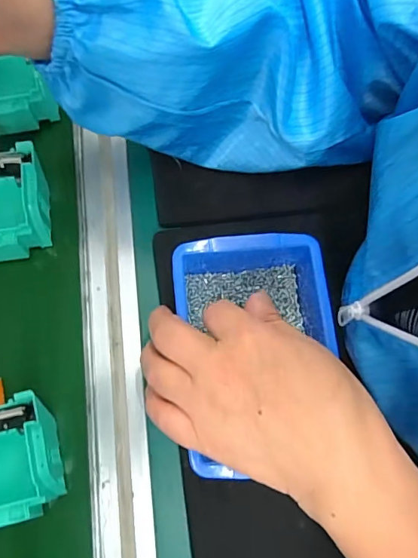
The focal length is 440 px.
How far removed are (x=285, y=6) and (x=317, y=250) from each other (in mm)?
151

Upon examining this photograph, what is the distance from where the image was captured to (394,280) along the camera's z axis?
23.5cm

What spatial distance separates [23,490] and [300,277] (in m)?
0.242

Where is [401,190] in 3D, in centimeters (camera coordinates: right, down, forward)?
(9.9, -4.4, 23.7)

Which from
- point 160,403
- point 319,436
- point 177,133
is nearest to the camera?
point 319,436

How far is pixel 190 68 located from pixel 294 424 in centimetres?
19.7

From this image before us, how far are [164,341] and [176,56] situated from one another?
15.4 cm

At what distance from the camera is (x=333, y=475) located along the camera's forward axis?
0.711ft

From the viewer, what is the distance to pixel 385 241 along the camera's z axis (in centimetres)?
24.3

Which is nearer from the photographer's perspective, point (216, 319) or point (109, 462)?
point (216, 319)

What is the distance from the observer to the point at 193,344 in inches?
9.75

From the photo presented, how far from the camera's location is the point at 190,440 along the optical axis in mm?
240

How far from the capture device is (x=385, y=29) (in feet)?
0.823

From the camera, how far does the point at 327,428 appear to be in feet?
0.721

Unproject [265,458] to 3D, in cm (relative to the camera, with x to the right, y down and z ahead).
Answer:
(2.9, 9.6, 22.6)

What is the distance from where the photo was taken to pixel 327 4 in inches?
11.74

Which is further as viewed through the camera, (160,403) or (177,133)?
(177,133)

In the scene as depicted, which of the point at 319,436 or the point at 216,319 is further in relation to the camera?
the point at 216,319

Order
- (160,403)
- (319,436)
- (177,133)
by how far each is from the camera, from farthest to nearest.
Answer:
(177,133) → (160,403) → (319,436)

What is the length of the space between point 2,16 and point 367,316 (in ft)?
0.836

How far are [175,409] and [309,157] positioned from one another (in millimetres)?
195

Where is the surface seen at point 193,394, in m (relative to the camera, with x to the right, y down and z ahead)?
(-0.010, 0.067, 0.240)

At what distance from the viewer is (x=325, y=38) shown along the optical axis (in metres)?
0.308
